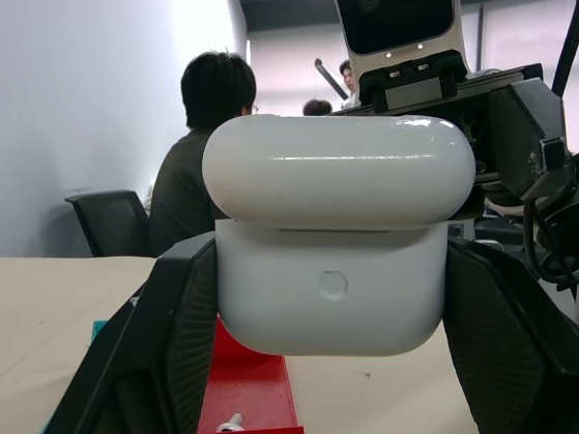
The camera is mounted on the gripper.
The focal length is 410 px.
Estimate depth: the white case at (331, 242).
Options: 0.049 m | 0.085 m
0.085 m
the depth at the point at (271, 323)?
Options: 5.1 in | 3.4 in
3.4 in
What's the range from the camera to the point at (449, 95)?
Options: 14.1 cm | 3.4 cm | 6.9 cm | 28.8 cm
14.1 cm
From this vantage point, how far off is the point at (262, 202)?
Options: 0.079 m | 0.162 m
0.079 m
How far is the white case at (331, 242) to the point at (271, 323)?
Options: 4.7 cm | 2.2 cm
2.2 cm
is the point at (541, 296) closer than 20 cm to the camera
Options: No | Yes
Yes
